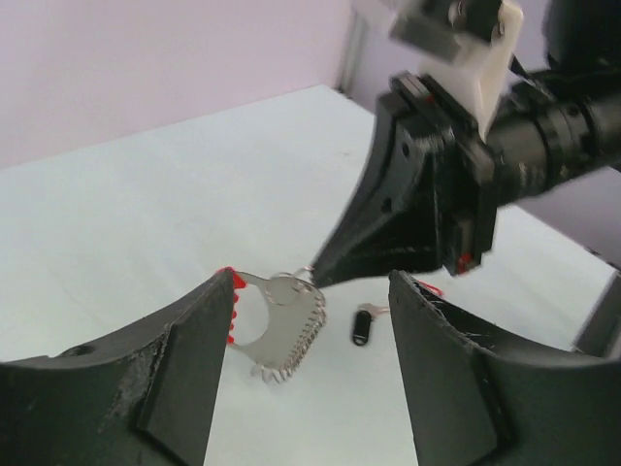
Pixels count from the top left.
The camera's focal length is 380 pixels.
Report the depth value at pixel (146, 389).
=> 2.9 inches.
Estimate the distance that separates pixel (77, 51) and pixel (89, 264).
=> 11.8 inches.
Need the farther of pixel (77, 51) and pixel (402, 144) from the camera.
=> Pixel (77, 51).
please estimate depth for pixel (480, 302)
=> 20.3 inches.
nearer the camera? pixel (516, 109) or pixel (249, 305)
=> Pixel (516, 109).
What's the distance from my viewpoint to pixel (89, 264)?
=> 17.9 inches.
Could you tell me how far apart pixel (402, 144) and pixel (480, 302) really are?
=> 16.2 inches.
